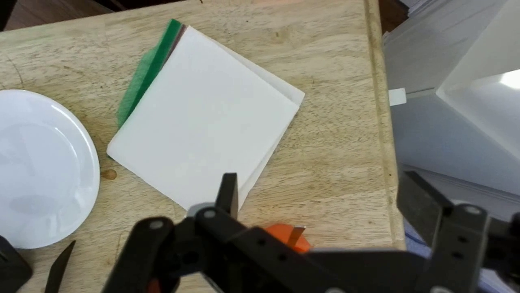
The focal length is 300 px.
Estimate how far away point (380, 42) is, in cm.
32.0
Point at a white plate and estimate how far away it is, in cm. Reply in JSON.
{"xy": [49, 163], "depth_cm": 32.6}
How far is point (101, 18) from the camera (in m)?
0.322
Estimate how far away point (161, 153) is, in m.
0.324
